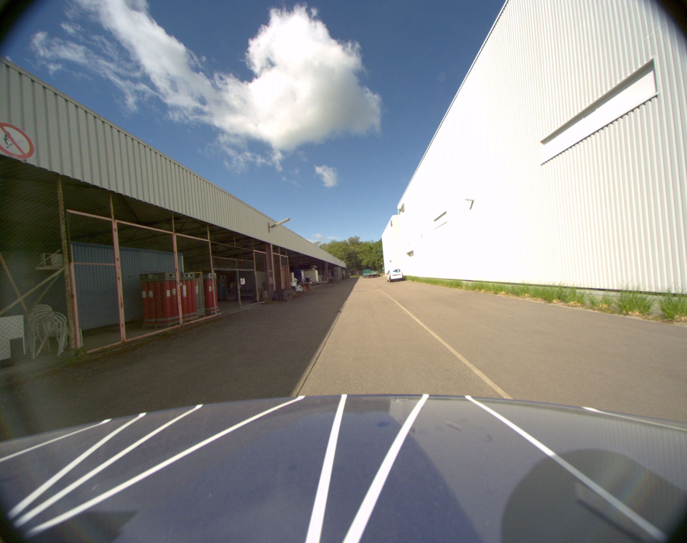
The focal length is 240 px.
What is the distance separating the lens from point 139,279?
8.02m

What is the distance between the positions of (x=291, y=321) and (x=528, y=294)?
28.8ft

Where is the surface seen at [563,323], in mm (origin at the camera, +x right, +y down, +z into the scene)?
(5428, 1215, 5985)

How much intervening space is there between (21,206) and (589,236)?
21.0 metres

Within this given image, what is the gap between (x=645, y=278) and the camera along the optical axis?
7141 mm

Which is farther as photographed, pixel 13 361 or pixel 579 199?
pixel 579 199

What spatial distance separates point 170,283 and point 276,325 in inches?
150

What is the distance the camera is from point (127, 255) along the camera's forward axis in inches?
331

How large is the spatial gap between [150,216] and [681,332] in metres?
18.3

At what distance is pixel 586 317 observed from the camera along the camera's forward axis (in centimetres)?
624

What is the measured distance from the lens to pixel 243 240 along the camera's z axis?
803 inches

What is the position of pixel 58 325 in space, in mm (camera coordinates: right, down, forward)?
(-6361, 1147, 5360)

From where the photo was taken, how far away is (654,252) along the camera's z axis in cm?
685

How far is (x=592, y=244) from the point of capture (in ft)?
28.6

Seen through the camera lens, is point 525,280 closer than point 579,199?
No

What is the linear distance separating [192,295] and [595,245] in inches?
584

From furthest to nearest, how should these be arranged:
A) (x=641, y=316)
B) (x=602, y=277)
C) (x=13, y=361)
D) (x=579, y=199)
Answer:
(x=579, y=199), (x=602, y=277), (x=641, y=316), (x=13, y=361)

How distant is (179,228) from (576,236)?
65.6 feet

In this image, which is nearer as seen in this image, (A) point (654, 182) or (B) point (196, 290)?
(A) point (654, 182)

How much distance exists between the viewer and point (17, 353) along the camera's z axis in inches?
190

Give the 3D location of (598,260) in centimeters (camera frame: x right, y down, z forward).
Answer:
(898, -47, 853)

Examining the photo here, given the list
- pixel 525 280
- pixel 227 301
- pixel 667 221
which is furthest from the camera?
pixel 227 301

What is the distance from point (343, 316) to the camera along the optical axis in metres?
9.59
